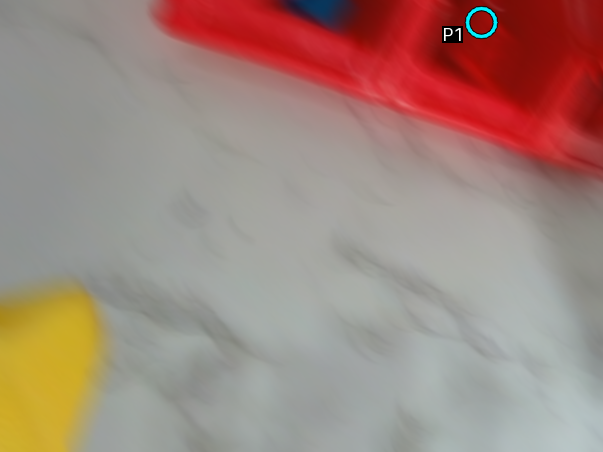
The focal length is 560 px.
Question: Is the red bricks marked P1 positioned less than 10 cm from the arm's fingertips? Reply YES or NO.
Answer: NO

